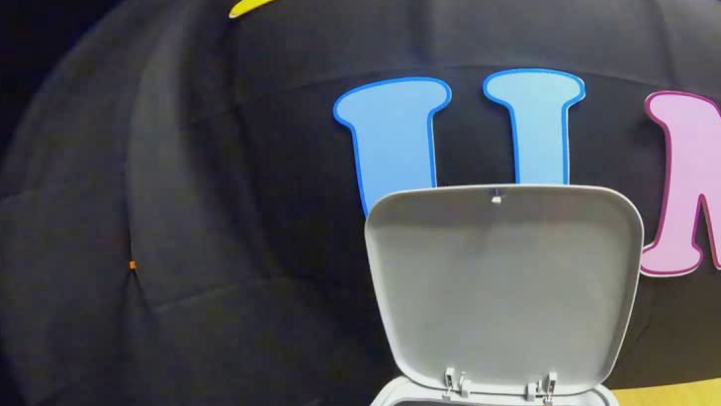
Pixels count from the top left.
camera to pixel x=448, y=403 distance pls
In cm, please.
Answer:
Close to 22.2 cm.
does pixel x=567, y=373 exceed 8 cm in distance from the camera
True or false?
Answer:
True.
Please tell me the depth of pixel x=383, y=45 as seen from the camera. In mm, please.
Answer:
Pixel x=383, y=45 sits about 400 mm away.
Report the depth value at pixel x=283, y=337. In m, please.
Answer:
Close to 0.580 m.
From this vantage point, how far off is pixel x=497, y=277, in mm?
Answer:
187 mm, roughly.
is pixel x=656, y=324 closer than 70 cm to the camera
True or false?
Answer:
True.
